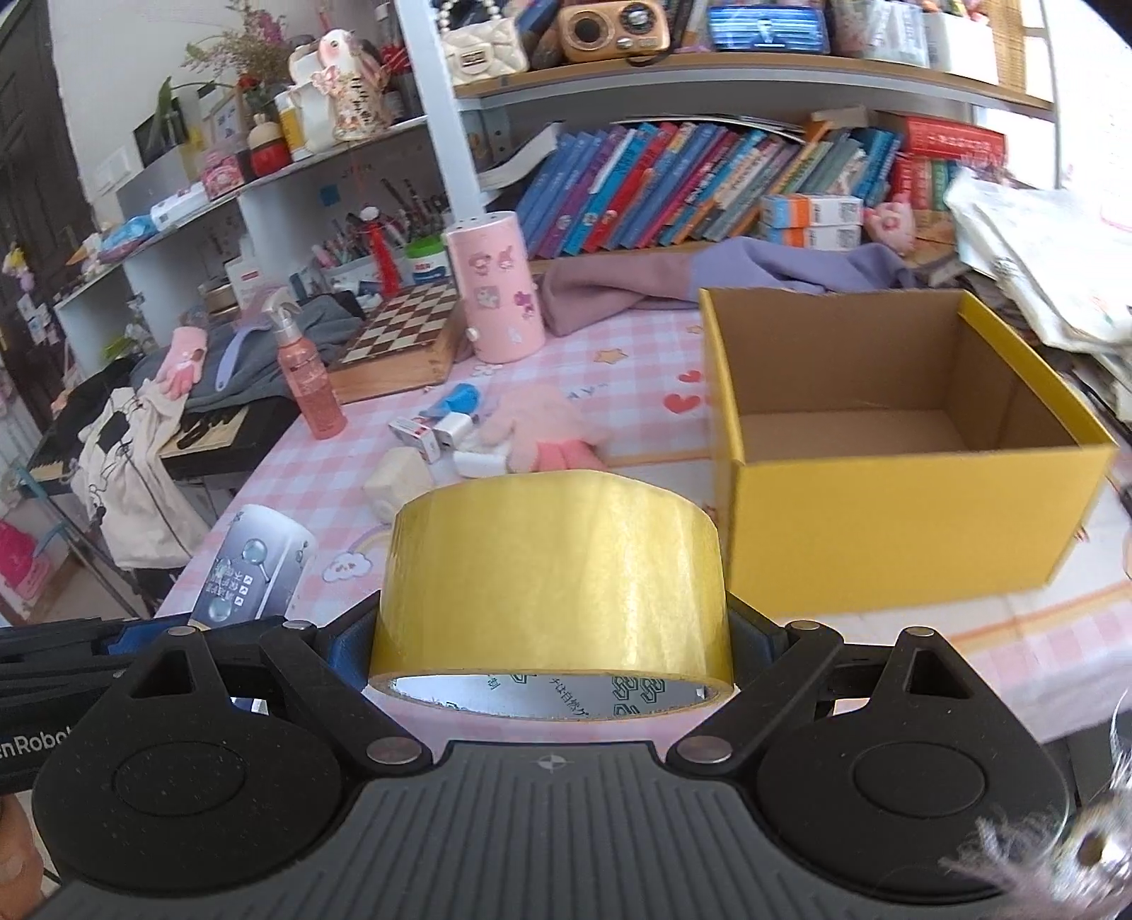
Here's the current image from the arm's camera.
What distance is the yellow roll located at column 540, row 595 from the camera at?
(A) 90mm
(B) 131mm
A

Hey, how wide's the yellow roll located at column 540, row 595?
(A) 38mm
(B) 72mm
B

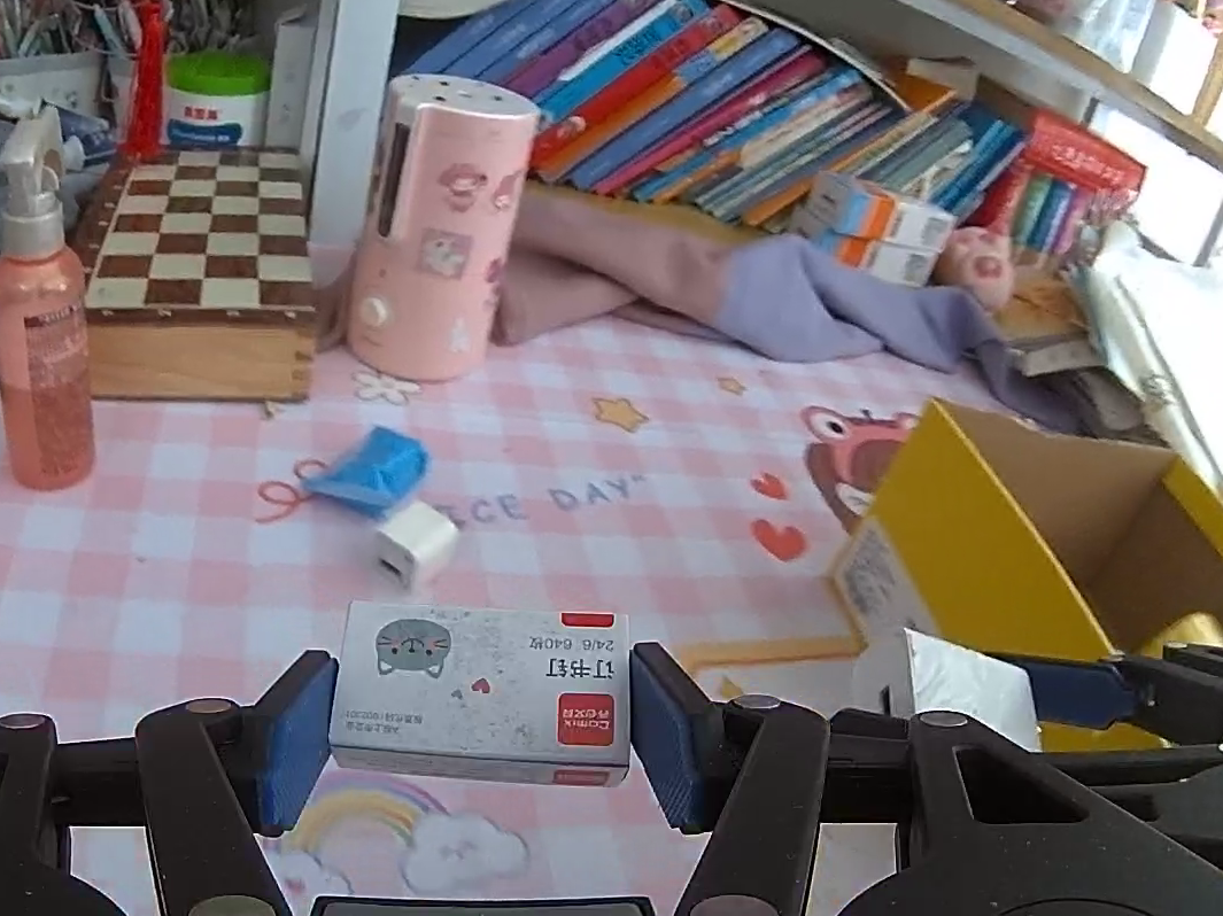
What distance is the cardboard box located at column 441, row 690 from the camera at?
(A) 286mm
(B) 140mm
B

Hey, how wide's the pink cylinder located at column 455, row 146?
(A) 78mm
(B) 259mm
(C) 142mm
A

